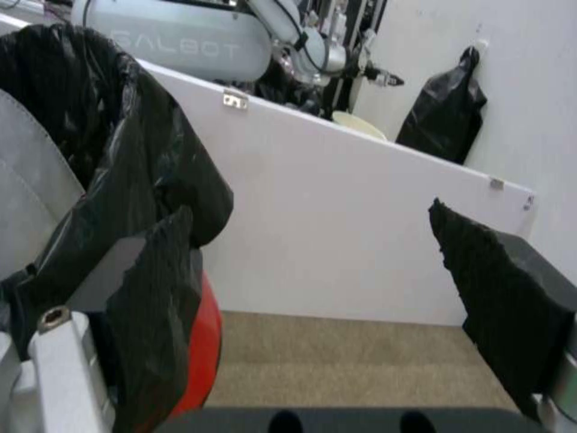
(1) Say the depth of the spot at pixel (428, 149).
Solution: 113.5cm
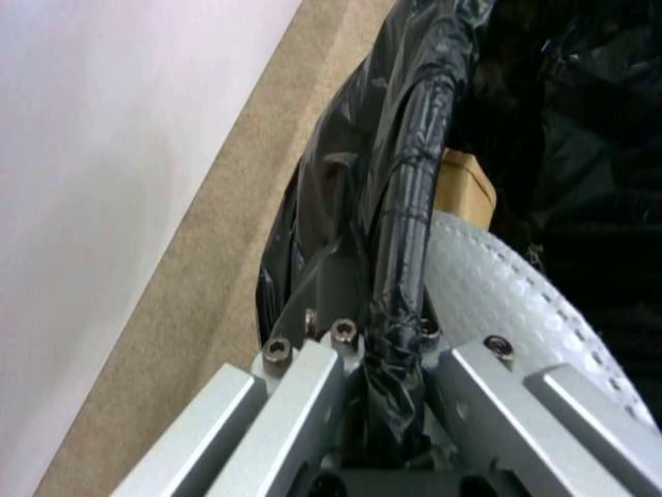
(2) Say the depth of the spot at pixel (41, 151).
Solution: 25.8cm
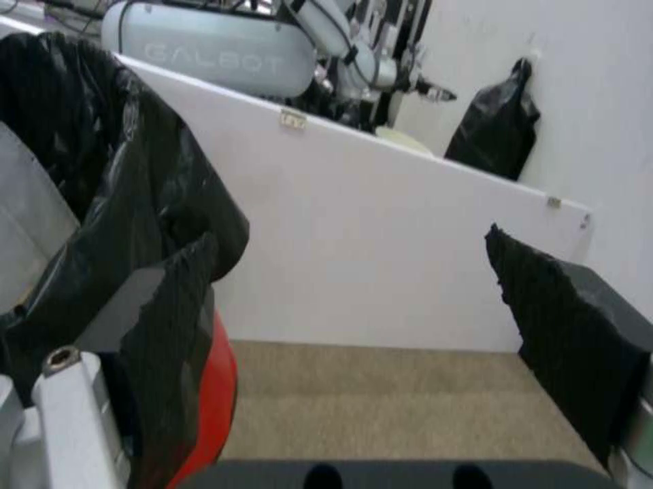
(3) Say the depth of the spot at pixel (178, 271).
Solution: 9.4cm
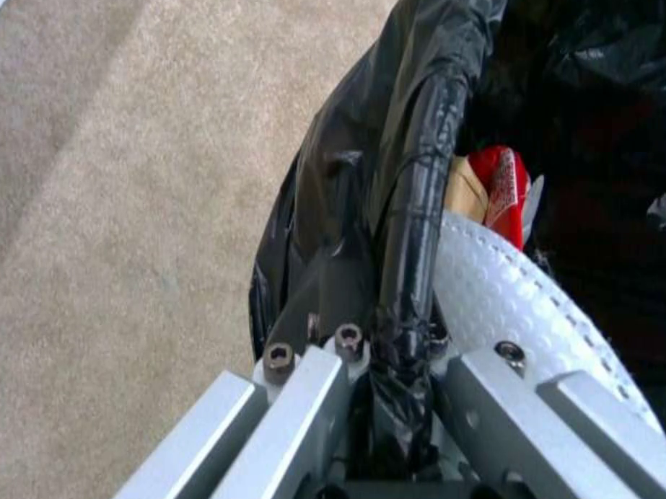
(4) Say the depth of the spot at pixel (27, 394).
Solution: 35.6cm
